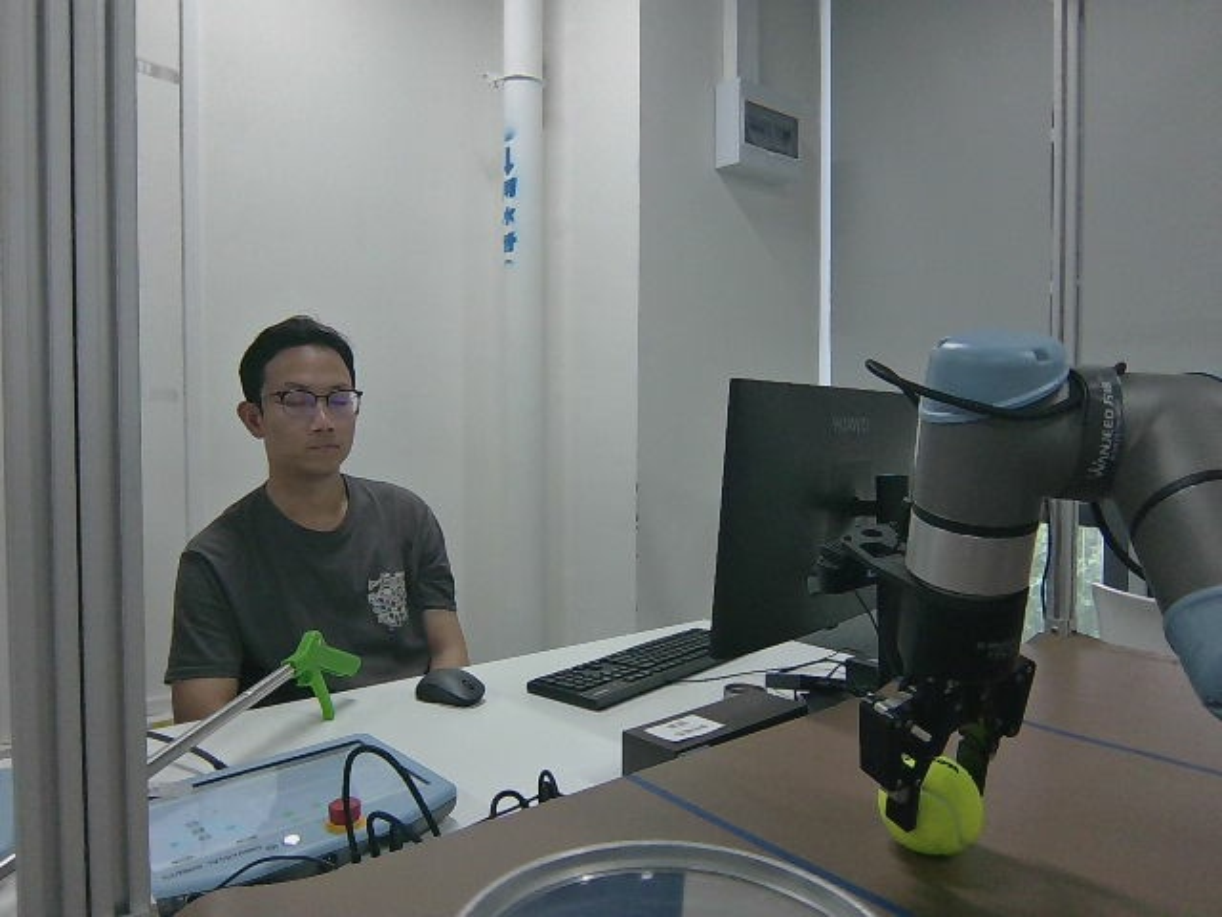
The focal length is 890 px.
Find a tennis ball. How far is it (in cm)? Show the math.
Pixel: (951, 807)
Endpoints: (893, 836), (976, 788)
Size in the image = √((976 − 893)² + (836 − 788)²) = 96 px
Physical size ≈ 6.5 cm
Distance = focal length × physical size ÷ size in the image = 890 × 6.5 ÷ 96 = 60.3 cm
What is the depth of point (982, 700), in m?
0.582
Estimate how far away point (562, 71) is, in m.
2.563
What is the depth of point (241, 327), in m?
2.340
